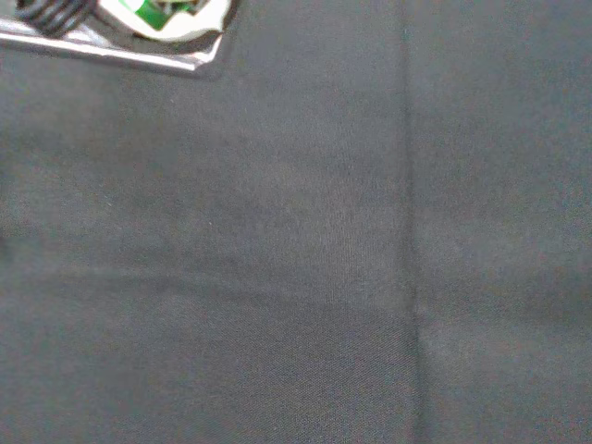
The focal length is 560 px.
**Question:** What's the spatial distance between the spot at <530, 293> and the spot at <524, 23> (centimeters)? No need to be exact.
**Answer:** I get 21 centimeters.

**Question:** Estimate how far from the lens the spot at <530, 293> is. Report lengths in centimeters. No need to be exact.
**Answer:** Maybe 28 centimeters.

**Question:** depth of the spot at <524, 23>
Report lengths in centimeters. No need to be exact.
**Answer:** Maybe 39 centimeters.

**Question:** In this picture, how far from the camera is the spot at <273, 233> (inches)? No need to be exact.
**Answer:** Somewhere near 11 inches.

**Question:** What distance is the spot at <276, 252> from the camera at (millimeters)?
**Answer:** 278 millimeters, roughly.

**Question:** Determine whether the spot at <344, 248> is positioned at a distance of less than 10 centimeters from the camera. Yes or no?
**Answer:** No

